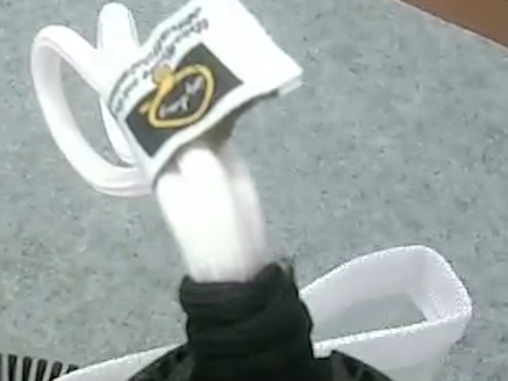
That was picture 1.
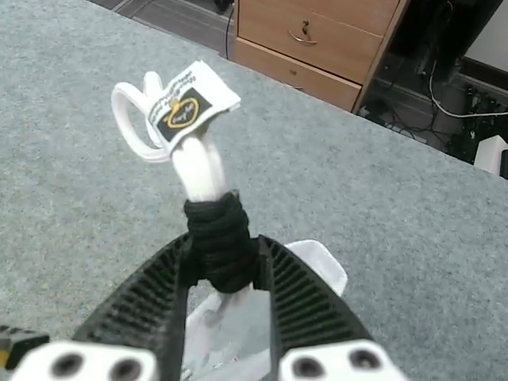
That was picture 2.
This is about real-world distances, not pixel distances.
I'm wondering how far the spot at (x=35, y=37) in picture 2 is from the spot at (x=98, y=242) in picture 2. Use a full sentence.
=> The vector from the spot at (x=98, y=242) in picture 2 to the spot at (x=35, y=37) in picture 2 has a length of 35.6cm.
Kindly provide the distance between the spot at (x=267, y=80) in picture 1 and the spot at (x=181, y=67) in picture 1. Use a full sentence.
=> The spot at (x=267, y=80) in picture 1 and the spot at (x=181, y=67) in picture 1 sit about 1.6cm from each other.
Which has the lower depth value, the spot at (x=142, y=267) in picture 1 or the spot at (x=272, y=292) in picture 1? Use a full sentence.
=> Between the spot at (x=272, y=292) in picture 1 and the spot at (x=142, y=267) in picture 1, the nearer to the camera turns out to be the spot at (x=272, y=292) in picture 1.
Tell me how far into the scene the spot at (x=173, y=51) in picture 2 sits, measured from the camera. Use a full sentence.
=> The photo places the spot at (x=173, y=51) in picture 2 at a depth of 53.0cm.
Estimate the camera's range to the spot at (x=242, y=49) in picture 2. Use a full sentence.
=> Measured from the camera, the spot at (x=242, y=49) in picture 2 is 127.4cm away.
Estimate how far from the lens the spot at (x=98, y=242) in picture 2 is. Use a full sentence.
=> The spot at (x=98, y=242) in picture 2 lies at roughly 38.2cm from the camera.
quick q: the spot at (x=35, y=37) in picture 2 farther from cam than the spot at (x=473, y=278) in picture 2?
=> Yep
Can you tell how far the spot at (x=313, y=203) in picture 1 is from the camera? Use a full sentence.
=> The spot at (x=313, y=203) in picture 1 has a depth from the camera of 42.7cm.
